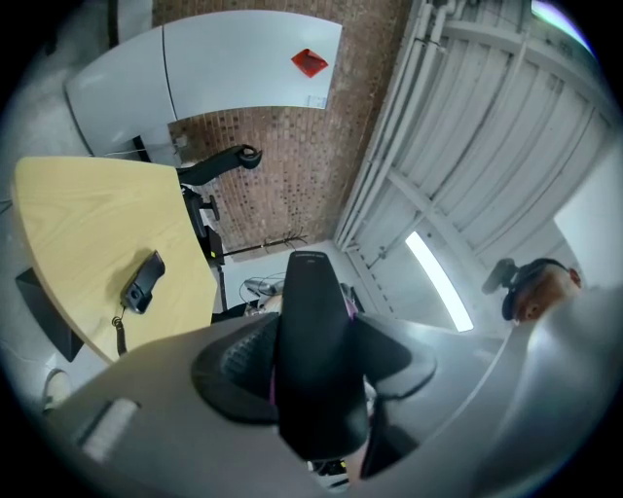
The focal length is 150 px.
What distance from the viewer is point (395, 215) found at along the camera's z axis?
1932mm

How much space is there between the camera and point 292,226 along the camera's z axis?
2.39 meters

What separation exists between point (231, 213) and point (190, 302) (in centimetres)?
157.9

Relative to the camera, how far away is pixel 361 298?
2753 millimetres

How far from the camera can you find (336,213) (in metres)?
2.56

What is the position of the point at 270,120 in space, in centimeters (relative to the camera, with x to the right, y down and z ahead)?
(-38.5, -108.6, 103.7)

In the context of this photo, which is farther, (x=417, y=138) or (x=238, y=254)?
(x=238, y=254)

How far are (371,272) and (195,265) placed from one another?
282.4 centimetres

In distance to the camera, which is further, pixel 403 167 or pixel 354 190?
pixel 354 190

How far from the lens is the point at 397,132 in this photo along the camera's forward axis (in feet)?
3.78

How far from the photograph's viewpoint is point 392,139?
1.32m

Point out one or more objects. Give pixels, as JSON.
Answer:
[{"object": "cord", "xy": [120, 335]}]

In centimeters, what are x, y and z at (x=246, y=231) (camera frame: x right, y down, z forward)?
(-100.2, -19.2, 207.4)

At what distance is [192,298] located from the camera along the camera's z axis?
1.326ft

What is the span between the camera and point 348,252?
118.54 inches

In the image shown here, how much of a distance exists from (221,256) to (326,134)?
1.78m

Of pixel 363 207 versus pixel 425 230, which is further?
pixel 363 207

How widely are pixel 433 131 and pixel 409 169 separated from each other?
54.0cm
